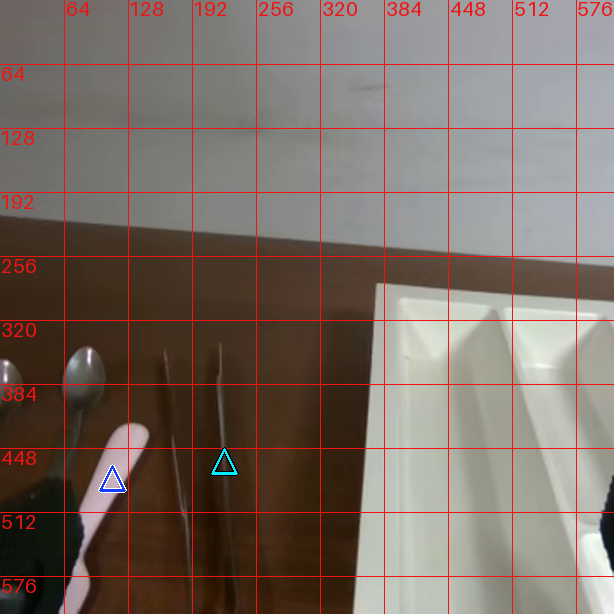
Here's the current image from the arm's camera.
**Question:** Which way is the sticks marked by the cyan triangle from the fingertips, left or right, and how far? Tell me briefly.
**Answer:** For the sticks marked by the cyan triangle: 73 mm to the left.

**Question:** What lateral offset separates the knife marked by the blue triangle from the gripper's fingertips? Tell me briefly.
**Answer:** 133 mm to the left, roughly.

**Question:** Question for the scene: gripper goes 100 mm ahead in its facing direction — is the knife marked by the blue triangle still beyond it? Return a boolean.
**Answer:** True

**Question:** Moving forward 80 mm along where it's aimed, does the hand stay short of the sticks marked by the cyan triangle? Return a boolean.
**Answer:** True

